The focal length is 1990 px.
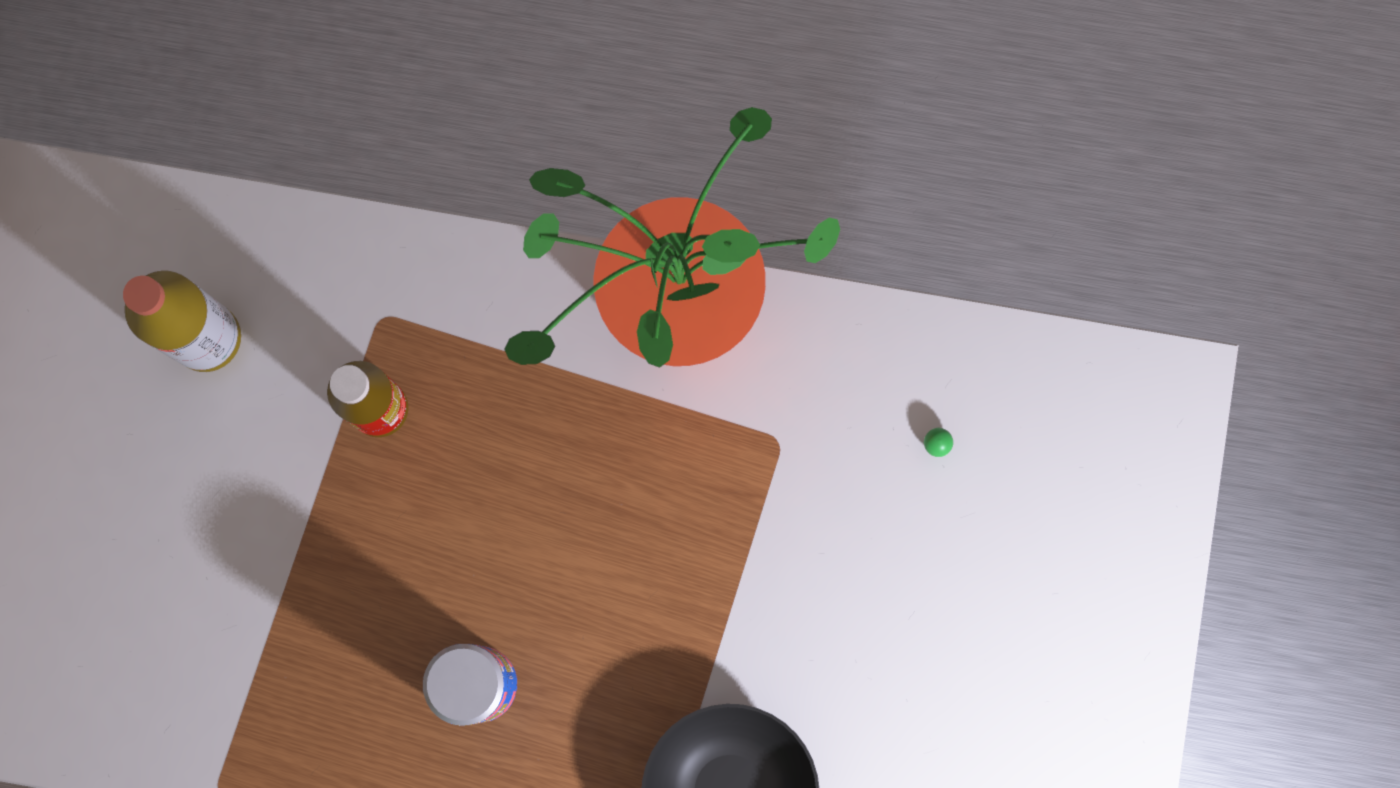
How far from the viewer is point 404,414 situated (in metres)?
1.765

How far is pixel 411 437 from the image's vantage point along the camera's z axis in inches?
69.94

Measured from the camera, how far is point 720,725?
1718 millimetres

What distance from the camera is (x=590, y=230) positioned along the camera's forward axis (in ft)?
8.435

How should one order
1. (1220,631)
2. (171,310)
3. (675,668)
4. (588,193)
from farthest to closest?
(1220,631) > (675,668) > (171,310) > (588,193)

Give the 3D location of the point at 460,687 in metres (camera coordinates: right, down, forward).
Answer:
(-0.195, 0.239, 1.624)

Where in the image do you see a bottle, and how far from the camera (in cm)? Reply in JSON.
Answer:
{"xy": [367, 399], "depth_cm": 165.2}

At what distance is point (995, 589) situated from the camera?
1.753 metres

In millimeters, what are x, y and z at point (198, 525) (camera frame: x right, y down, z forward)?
(-445, 117, 1767)

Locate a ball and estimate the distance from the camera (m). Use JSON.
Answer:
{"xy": [938, 442], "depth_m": 1.746}

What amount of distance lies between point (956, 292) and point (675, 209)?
951mm

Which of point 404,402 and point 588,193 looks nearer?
point 588,193

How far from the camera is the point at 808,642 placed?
1748 millimetres

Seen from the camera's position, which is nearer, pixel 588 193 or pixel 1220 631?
pixel 588 193

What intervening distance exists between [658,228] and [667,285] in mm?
49

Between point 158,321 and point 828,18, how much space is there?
1.240 m

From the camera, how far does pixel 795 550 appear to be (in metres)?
1.760

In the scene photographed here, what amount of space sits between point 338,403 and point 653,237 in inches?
12.72

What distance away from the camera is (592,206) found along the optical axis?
2.575m
